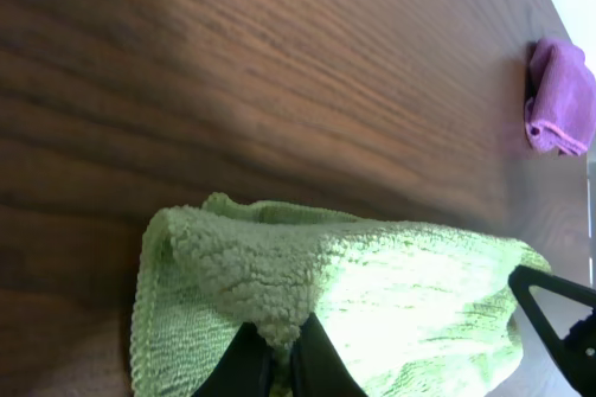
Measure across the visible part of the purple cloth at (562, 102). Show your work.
Physical size ≈ 12.2 cm
Edges: (558, 148), (568, 42)
Apparent size = √((568 - 558)² + (148 - 42)²) = 106 px
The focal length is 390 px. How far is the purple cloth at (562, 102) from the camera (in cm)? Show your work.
Depth = focal length · physical size / apparent size = 390 · 12.2 / 106 = 44.9 cm
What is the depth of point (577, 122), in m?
0.423
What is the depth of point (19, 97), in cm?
9.2
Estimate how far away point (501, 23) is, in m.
0.376
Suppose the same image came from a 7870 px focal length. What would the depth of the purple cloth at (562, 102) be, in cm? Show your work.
Depth = focal length · physical size / apparent size = 7870 · 12.2 / 106 = 905.8 cm
